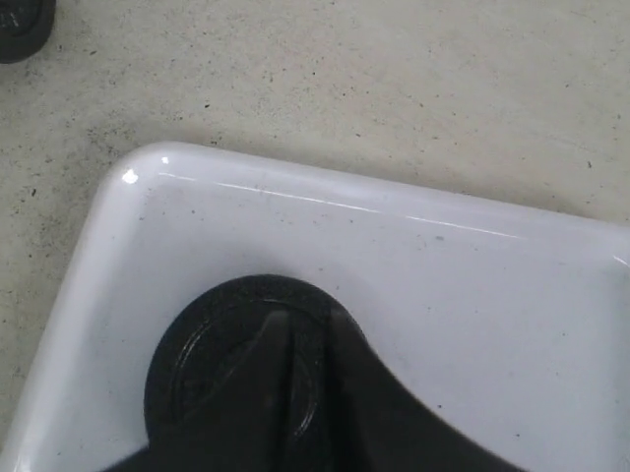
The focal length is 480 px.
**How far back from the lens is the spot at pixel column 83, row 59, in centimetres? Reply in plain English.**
I'd say 26.0 cm.

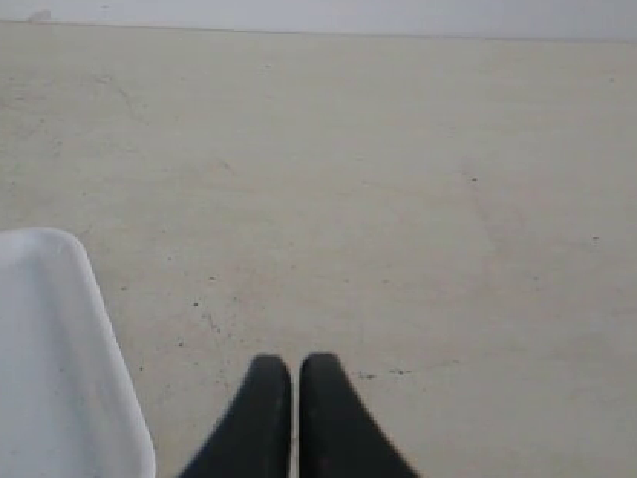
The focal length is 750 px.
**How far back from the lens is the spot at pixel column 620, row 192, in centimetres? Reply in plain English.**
I'd say 49.5 cm.

